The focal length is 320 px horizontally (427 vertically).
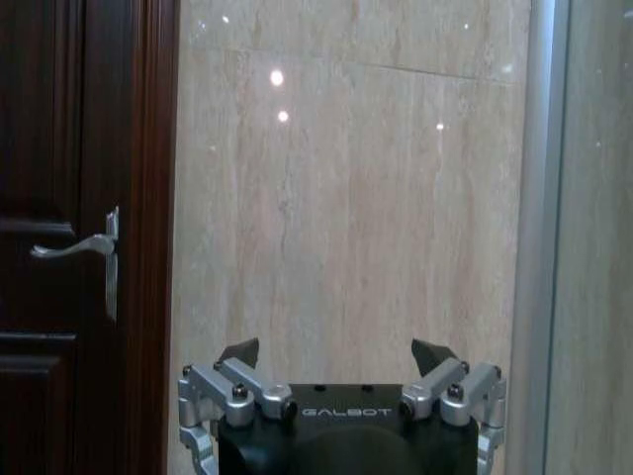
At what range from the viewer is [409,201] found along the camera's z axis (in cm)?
48.4

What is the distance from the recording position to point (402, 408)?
128mm

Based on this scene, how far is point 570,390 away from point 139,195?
2.273 ft

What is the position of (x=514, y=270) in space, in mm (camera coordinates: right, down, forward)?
(308, 35, 505)

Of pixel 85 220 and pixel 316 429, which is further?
pixel 85 220

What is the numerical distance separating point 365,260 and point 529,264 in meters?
0.253

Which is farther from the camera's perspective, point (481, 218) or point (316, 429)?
point (481, 218)

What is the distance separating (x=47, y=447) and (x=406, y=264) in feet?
2.103

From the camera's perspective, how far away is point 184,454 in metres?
0.480

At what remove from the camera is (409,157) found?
0.482 metres

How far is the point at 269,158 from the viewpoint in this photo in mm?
460

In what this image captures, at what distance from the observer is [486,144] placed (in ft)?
1.621

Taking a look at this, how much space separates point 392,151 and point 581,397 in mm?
436

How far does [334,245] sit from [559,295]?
0.339 meters

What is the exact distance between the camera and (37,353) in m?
0.529

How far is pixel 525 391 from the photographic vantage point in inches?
18.89

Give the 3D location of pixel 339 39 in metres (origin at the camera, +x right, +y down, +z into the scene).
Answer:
(0.027, -0.221, 0.465)

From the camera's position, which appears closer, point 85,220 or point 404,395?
point 404,395

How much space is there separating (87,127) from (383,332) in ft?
1.788

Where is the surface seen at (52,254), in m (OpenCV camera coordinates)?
(-0.408, 0.016, 0.478)

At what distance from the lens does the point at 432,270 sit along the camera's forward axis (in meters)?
0.492
